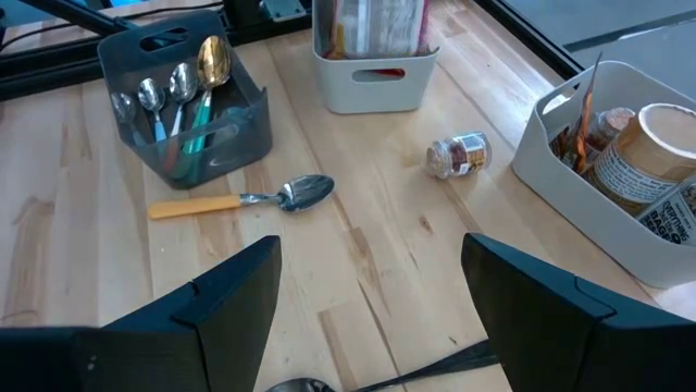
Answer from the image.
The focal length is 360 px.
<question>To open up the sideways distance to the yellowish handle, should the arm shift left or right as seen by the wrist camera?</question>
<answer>right</answer>
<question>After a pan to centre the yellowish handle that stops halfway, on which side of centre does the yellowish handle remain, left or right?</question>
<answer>left</answer>
